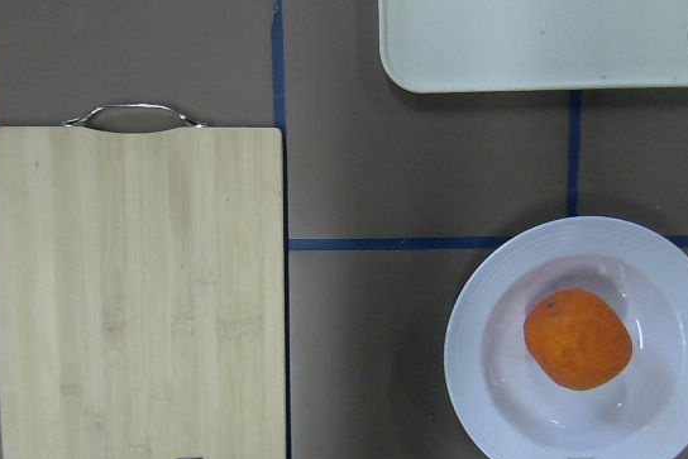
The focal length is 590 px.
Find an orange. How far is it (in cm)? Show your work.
Position in the image: (578, 339)
Edge pixels: (547, 298), (608, 380)
Apparent size = √((608 − 547)² + (380 − 298)²) = 102 px
True size ≈ 7.4 cm
Distance = focal length × true size ÷ apparent size = 590 × 7.4 ÷ 102 = 42.8 cm
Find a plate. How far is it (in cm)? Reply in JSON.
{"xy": [631, 424], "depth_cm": 48.9}
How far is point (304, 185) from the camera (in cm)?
48.7
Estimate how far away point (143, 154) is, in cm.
47.8
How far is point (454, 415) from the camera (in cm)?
50.8
